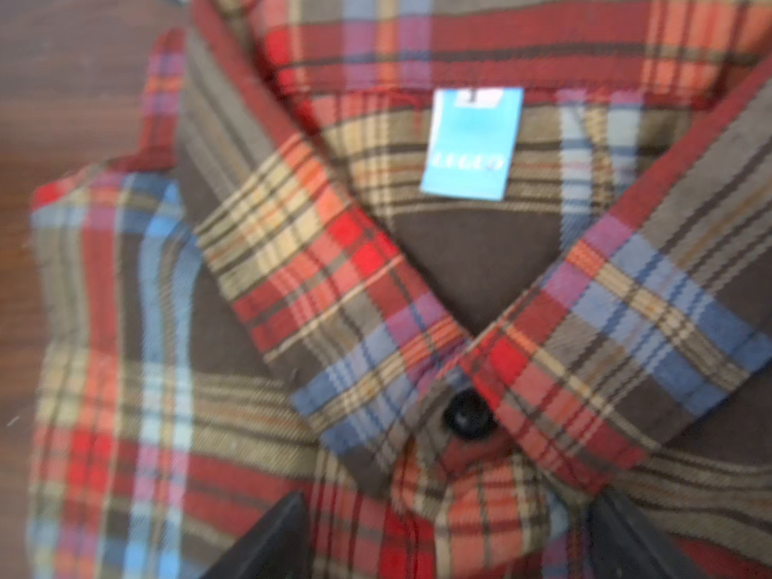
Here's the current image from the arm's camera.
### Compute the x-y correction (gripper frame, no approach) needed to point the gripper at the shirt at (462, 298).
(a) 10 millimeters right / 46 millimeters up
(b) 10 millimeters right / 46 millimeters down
(a) 10 millimeters right / 46 millimeters up

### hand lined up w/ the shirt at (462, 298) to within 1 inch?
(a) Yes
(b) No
(b) No

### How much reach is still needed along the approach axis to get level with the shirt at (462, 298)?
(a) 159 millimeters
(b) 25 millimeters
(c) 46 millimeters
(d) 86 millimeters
(b) 25 millimeters

